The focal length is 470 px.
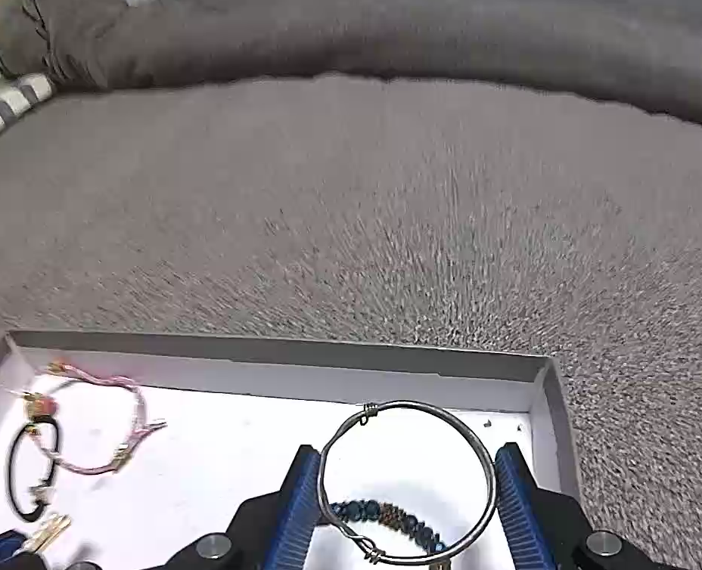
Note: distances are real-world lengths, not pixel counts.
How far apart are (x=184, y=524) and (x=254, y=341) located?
0.261 ft

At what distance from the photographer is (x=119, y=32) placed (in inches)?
27.58

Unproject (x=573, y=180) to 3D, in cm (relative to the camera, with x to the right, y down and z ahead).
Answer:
(17.6, -8.9, 33.9)

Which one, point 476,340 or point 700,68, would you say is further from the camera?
point 700,68

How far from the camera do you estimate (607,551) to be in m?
0.06

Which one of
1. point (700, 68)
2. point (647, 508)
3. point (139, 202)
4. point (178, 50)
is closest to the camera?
point (647, 508)

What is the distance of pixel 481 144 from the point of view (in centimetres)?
39.4

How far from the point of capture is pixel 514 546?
0.08m

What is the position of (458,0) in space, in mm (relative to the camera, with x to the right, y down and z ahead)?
(135, -405, 552)

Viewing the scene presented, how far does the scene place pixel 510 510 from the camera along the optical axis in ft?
0.30

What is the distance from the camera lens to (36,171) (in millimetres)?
496

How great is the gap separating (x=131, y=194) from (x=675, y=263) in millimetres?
441

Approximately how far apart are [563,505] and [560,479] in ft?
0.20

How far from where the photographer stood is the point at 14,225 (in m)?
0.39

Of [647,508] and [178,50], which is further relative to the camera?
[178,50]

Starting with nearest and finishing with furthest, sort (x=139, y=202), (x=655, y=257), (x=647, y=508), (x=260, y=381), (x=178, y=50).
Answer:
(x=647, y=508) < (x=260, y=381) < (x=655, y=257) < (x=139, y=202) < (x=178, y=50)

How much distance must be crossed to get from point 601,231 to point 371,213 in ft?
0.52

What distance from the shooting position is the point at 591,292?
23.9cm

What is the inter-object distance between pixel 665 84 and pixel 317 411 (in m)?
0.58

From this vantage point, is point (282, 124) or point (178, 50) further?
point (178, 50)

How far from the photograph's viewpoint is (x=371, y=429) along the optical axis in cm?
18.3

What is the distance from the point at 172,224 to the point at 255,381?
7.69 inches

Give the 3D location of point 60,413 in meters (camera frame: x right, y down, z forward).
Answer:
(-0.158, 0.062, 0.208)
